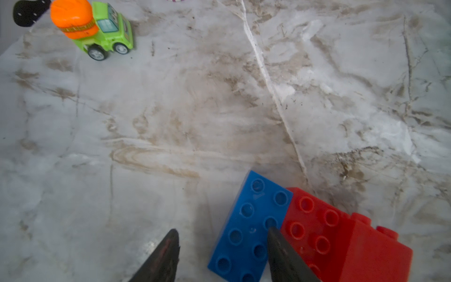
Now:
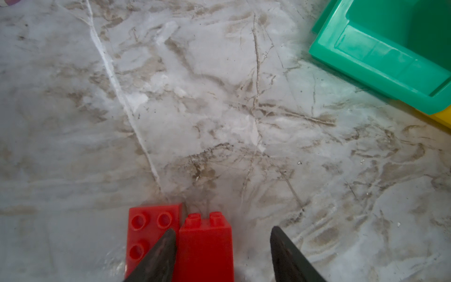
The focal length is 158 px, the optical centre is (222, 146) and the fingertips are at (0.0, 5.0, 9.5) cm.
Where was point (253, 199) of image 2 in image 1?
[407, 212]
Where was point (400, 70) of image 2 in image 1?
out of view
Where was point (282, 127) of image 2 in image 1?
[440, 140]
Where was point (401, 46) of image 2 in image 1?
out of view
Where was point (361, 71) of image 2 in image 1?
out of view
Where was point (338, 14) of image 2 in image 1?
out of view
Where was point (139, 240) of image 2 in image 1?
[303, 223]
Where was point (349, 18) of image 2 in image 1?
out of view
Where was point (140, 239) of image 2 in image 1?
[304, 222]
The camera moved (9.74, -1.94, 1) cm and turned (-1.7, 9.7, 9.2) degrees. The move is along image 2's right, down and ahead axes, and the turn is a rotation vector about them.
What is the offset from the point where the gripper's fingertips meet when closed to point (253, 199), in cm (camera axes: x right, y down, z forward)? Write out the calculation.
In image 1: (407, 212)
Lens distortion: small
With the camera's turn undone = (407, 212) rotated by (1.7, -9.7, -9.2) degrees = (359, 173)
Disparity in x = 359 - 253 = 106 px
Pixels from centre = 359 - 222 = 137 px
Depth = (focal length × move right - pixels from centre × move ahead) / disparity = (158 × 9.74 - 137 × 1) / 106 = (1538.92 - 137) / 106 = 1401.92 / 106 = 13.2 cm
Right of the camera ≈ 2.5 cm
Down from the camera ≈ 4.1 cm
Offset = (right, down, depth) - fingertips = (2.5, 4.1, 13.2) - (0.0, 5.0, 9.5) = (2.5, -0.9, 3.7) cm
Between the fingers? no
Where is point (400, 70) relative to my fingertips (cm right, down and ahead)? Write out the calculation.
In image 1: out of view, so can't triangulate
Depth ≈ 12.8 cm
Right of the camera ≈ 14.4 cm
Down from the camera ≈ -5.8 cm
Offset = (right, down, depth) - fingertips = (14.4, -5.8, 12.8) - (0.0, 5.0, 9.5) = (14.4, -10.8, 3.3) cm
Between the fingers? no
